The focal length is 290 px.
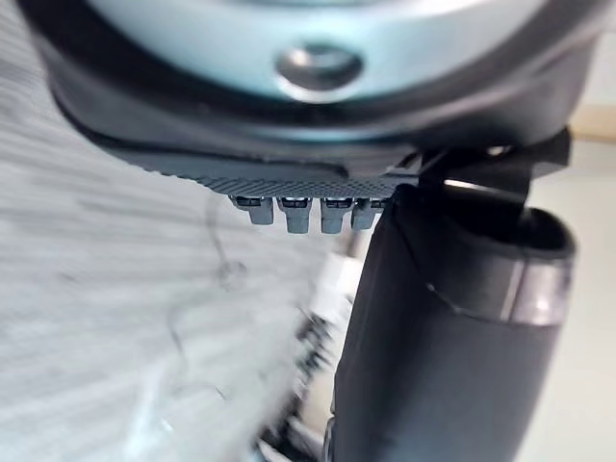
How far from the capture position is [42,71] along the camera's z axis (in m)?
0.543

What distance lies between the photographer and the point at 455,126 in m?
0.041

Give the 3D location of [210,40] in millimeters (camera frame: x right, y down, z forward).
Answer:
(-13, -24, 34)

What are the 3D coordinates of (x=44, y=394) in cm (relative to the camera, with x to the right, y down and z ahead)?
(-74.7, 40.2, 76.4)

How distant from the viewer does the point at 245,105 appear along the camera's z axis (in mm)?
39

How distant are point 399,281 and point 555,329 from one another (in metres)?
0.024

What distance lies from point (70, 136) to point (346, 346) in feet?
2.696

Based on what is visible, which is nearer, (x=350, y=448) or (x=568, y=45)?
(x=568, y=45)

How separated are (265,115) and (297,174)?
0.054 ft

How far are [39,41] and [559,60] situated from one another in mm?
64

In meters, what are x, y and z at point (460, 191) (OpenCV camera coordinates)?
(0.022, -0.009, 0.045)

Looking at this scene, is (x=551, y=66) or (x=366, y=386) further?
(x=366, y=386)

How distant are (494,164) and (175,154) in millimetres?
53

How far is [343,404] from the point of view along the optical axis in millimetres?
63

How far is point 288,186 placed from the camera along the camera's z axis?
0.067 metres

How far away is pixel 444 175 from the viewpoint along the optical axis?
4.6cm

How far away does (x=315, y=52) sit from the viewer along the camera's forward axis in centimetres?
3.5

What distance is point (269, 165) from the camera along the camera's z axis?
51 millimetres

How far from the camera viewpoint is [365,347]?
0.182 ft
